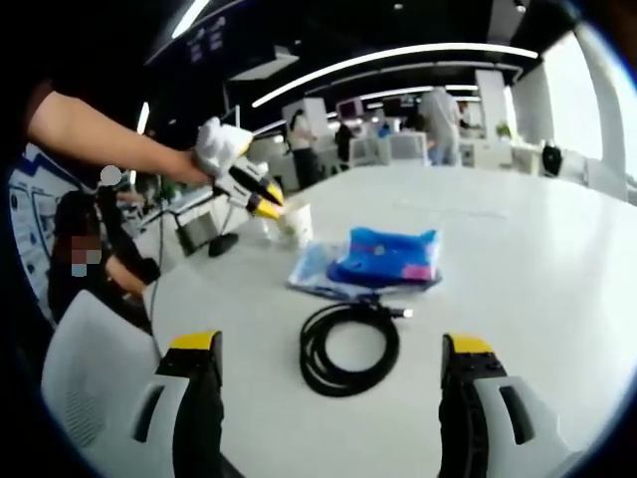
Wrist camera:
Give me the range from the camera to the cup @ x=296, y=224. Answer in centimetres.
39.2 centimetres
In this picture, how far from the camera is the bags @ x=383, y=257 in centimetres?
28.0 centimetres
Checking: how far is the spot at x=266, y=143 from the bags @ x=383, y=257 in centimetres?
534.2 centimetres
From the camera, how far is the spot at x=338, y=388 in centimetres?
15.6 centimetres
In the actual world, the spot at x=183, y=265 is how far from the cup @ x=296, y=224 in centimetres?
35.7 centimetres
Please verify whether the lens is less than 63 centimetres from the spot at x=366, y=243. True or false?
true
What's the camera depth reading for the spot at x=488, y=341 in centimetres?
15.5 centimetres
